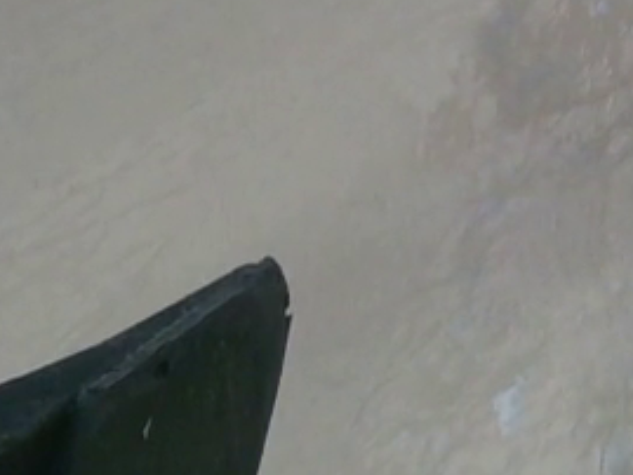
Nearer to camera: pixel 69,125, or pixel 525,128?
Pixel 525,128
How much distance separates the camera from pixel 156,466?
0.122 meters
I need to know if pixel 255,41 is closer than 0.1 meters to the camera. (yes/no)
No
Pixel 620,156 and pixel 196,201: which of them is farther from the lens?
Pixel 196,201
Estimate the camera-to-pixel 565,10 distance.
0.277 meters
